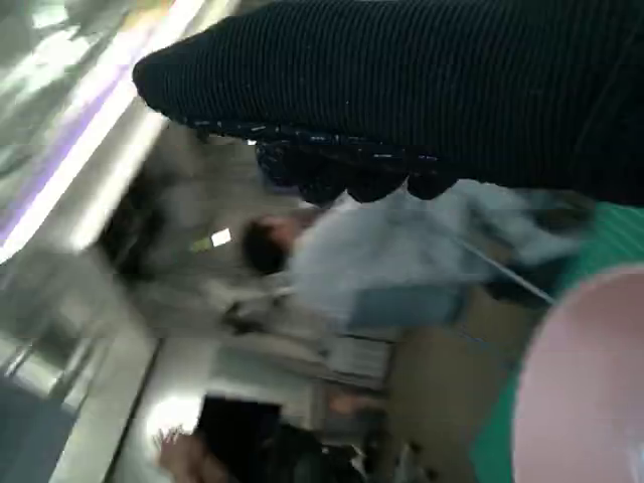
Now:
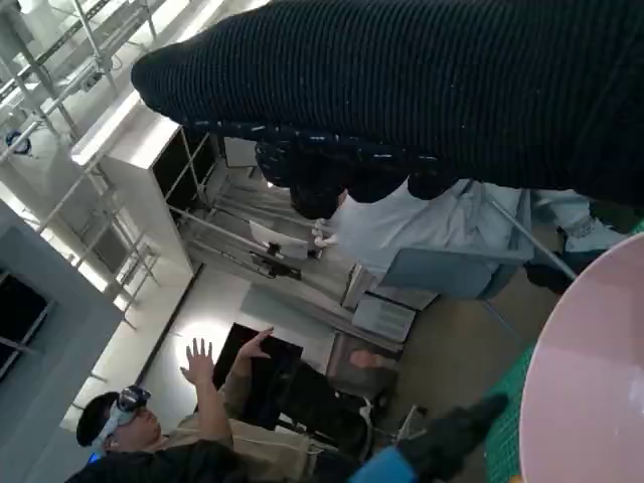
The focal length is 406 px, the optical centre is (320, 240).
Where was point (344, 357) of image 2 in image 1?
[327, 406]
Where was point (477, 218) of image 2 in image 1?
[430, 247]
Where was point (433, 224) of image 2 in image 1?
[389, 260]
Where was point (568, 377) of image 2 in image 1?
[564, 446]
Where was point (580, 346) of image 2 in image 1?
[568, 406]
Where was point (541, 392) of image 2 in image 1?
[540, 471]
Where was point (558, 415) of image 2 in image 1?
out of view
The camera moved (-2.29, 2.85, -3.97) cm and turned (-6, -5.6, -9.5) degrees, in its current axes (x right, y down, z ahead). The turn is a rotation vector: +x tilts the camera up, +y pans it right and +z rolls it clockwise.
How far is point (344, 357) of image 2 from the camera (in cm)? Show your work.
Same point in image 1: (327, 406)
Lens distortion: small
Without the rotation = (327, 406) rotated by (6, 5.6, 9.5) degrees = (343, 361)
Shift in y = 361 - 357 = 4 px, too small to triangulate
Estimated depth ≈ 385.9 cm
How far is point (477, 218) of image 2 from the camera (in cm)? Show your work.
Same point in image 1: (430, 247)
Lens distortion: small
Without the rotation = (430, 247) rotated by (6, 5.6, 9.5) degrees = (475, 226)
Shift in y = 226 - 218 = 8 px, too small to triangulate
Estimated depth ≈ 132.6 cm
